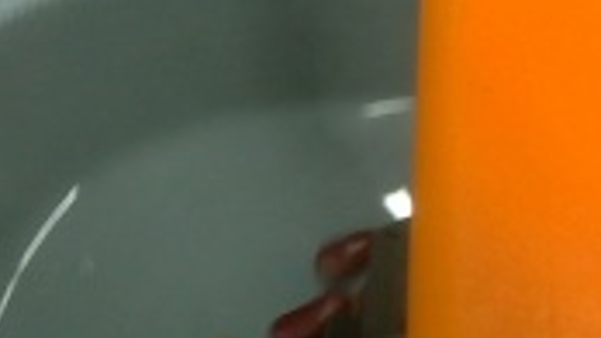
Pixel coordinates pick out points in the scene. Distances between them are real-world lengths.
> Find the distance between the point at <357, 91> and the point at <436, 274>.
about 4.9 inches
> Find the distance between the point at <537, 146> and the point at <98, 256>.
about 5.1 inches
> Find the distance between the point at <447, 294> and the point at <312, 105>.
about 5.0 inches
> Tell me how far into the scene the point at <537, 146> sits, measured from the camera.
about 2.9 inches
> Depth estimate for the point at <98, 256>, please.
about 7.1 inches
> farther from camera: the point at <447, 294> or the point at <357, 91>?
the point at <357, 91>
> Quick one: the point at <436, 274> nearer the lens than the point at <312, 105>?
yes
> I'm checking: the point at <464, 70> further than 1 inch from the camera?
yes
